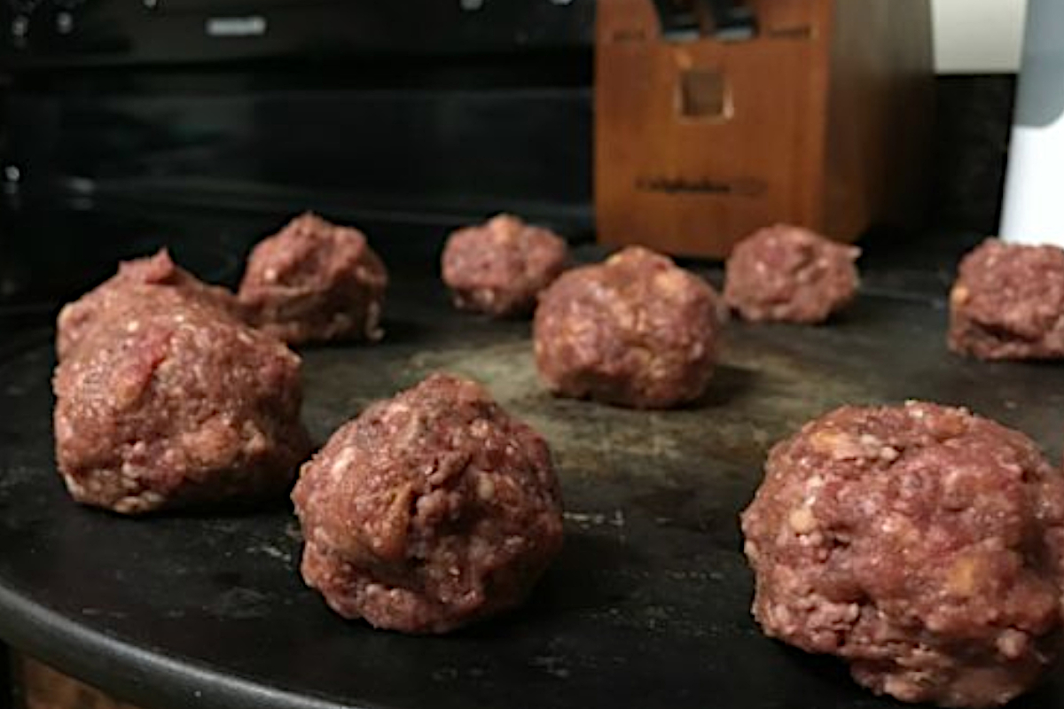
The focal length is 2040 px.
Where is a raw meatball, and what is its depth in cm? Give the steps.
Location: (429, 510)
Endpoints: (303, 565), (550, 459)
Size in the image = sqrt((550 - 303)^2 + (565 - 459)^2) = 269 px
True size: about 4.7 cm
Depth = focal length * true size / size in the image = 2040 * 4.7 / 269 = 35.6 cm
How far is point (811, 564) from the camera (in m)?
0.336
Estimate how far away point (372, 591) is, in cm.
35.3
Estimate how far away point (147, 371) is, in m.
0.406
